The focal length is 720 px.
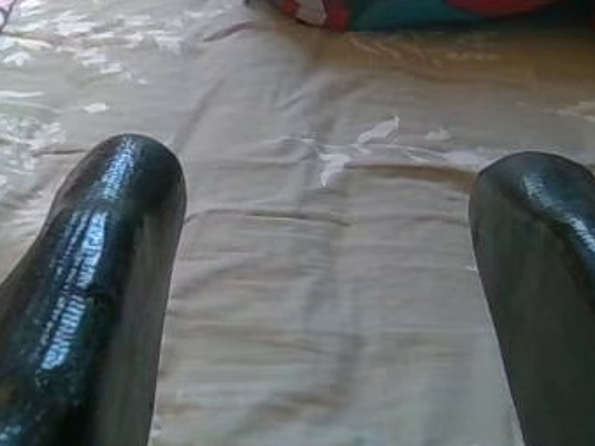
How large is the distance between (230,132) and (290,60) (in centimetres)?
16.0

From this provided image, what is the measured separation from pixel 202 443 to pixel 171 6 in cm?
62.1

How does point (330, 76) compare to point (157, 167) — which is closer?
point (157, 167)

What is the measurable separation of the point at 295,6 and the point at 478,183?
816 mm

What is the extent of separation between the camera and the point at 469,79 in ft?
2.79

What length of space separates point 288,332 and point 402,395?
9.5 centimetres

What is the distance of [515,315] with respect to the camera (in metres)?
0.10

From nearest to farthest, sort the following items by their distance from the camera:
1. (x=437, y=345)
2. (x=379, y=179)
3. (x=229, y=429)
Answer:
(x=229, y=429)
(x=437, y=345)
(x=379, y=179)

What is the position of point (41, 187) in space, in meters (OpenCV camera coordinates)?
(-0.233, -0.033, 0.632)

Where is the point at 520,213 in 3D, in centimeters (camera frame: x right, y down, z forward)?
(2.8, -0.1, 9.0)

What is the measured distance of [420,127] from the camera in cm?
77.3

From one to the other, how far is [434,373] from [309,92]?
0.38 metres

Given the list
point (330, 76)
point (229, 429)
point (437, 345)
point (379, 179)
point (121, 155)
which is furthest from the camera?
point (330, 76)

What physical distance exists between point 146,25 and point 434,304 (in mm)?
513

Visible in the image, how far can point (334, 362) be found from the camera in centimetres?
53.3

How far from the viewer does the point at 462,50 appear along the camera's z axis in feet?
2.94

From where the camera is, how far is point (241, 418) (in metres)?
0.49

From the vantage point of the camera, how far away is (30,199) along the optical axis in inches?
24.29

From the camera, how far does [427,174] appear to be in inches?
28.24

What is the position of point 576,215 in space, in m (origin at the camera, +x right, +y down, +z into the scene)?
(0.031, -0.001, 0.081)

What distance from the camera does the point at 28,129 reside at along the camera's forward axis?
0.69 m

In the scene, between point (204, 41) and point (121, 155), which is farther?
point (204, 41)

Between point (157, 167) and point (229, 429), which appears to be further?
point (229, 429)
